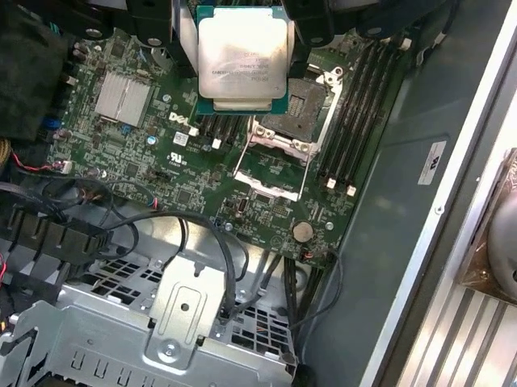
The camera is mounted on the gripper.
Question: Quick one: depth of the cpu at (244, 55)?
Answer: From the lens, the cpu at (244, 55) is about 0.154 m away.

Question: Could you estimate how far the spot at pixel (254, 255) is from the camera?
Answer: From the lens, the spot at pixel (254, 255) is about 0.336 m away.

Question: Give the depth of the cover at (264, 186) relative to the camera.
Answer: The z-distance from the camera to the cover at (264, 186) is 0.319 m.

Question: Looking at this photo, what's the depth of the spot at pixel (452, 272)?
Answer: The distance from the camera to the spot at pixel (452, 272) comes out to 0.349 m.

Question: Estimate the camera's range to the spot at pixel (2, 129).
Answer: Measured from the camera, the spot at pixel (2, 129) is 0.253 m away.

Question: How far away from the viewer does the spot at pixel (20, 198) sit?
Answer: The camera sees the spot at pixel (20, 198) at a depth of 0.251 m.

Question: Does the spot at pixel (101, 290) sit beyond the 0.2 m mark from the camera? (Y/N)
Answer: Y

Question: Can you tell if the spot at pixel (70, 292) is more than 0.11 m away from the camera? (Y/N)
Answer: Y

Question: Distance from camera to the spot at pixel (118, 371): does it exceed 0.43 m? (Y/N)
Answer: N

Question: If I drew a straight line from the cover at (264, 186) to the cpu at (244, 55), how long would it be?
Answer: Straight-line distance, the cover at (264, 186) to the cpu at (244, 55): 0.176 m.

